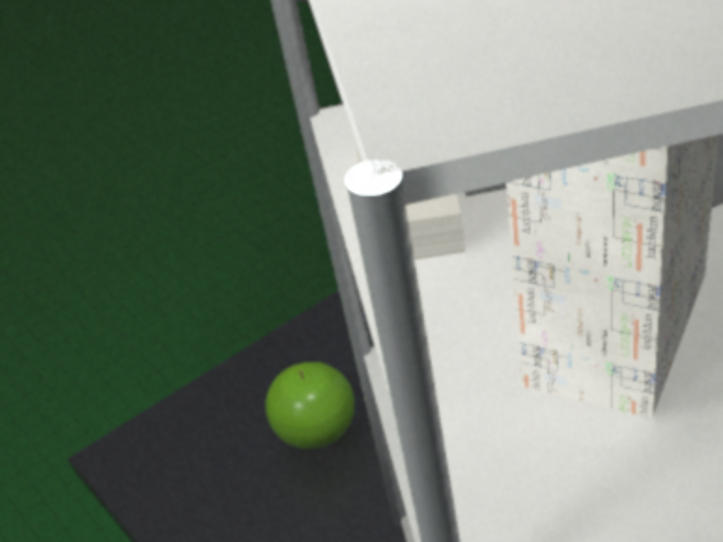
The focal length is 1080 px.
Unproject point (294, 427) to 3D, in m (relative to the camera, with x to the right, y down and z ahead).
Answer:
(-0.061, 0.145, 1.009)

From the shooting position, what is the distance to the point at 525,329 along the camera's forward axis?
46.2 cm

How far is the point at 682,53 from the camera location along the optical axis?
28.8 centimetres

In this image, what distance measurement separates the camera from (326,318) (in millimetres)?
1187

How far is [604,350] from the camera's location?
1.470ft

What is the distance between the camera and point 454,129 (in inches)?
10.85

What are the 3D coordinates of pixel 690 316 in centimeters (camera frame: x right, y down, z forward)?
(15.9, 2.2, 50.6)

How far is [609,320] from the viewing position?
1.427 feet

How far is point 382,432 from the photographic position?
0.882m

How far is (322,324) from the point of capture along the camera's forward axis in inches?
46.51

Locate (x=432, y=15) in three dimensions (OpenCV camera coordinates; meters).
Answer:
(0.021, -0.075, 0.320)

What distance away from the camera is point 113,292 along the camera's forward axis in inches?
96.71
